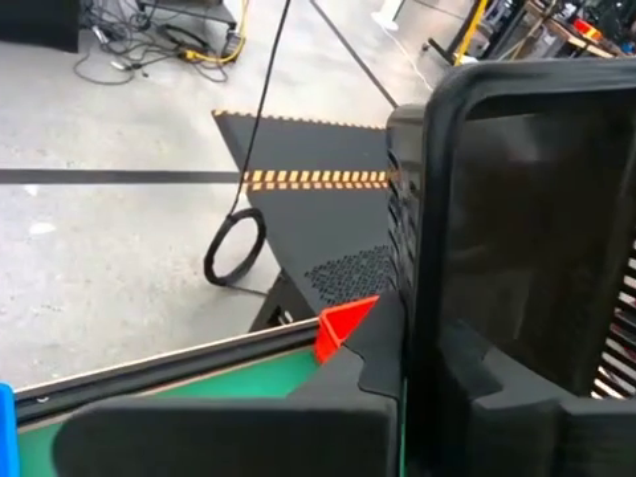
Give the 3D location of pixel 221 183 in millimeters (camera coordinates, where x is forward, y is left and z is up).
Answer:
(1822, 389, 226)

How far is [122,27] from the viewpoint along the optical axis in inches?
86.41

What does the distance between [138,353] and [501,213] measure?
50.28 inches

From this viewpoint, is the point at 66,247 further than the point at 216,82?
No

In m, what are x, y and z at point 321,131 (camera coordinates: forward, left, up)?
(2.363, -0.025, 0.582)

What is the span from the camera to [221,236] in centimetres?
130.5

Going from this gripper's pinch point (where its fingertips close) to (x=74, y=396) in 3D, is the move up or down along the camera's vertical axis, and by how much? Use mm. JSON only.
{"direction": "down", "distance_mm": 102}

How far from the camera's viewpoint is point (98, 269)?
1.373m

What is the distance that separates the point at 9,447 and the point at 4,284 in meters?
1.168

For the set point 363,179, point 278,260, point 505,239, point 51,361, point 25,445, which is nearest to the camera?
point 505,239

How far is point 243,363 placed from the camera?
0.428 m

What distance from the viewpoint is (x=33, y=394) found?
33.6 centimetres

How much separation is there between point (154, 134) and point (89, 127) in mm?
231

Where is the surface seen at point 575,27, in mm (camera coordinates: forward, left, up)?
(3513, -2246, 1847)

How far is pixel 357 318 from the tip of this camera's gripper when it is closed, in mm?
345

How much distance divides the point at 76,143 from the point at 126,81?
1.670 feet

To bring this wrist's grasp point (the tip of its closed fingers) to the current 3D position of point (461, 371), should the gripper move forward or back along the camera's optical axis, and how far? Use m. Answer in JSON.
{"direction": "back", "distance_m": 0.044}

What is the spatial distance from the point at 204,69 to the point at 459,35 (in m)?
2.657

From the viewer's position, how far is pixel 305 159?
2126 mm

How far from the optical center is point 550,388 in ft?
0.189

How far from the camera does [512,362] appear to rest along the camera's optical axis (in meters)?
0.066

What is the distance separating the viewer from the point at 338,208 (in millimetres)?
1965

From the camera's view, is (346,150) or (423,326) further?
(346,150)

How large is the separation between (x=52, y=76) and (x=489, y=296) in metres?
2.177

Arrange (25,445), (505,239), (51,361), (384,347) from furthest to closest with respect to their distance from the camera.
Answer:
(51,361) → (25,445) → (505,239) → (384,347)

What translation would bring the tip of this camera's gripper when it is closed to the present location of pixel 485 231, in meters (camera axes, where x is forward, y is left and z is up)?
(0.039, -0.038, 0.023)
